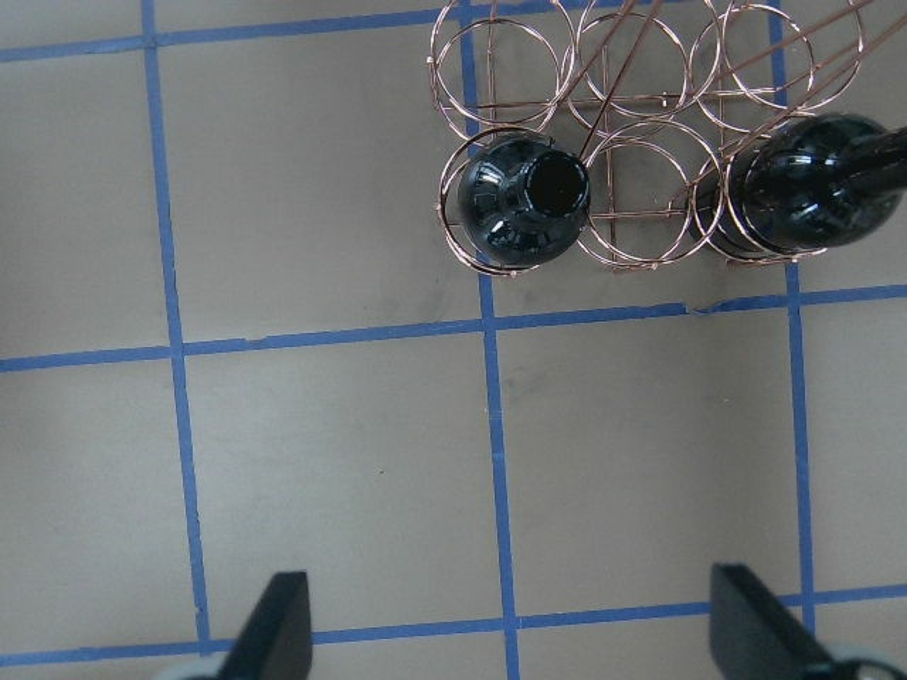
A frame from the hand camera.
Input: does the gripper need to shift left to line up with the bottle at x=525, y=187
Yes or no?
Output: no
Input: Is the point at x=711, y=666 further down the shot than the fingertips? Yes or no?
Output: Yes.
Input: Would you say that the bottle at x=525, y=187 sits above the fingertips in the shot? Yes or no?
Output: Yes.
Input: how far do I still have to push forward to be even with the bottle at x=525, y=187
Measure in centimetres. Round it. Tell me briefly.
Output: 11 centimetres from the fingertips.
